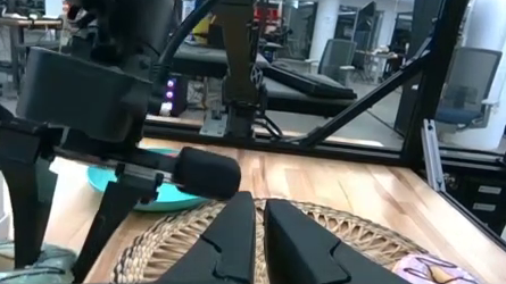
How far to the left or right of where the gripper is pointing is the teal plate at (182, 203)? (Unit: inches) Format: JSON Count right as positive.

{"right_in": -2.5}

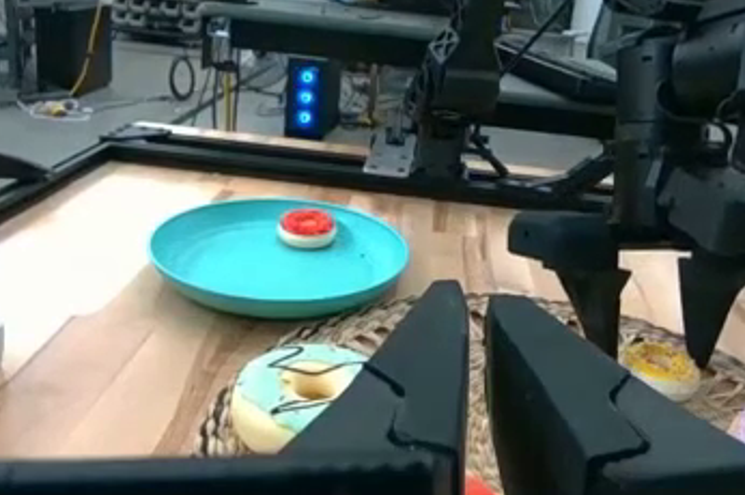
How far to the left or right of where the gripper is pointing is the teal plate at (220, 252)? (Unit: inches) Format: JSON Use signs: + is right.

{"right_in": -5.7}

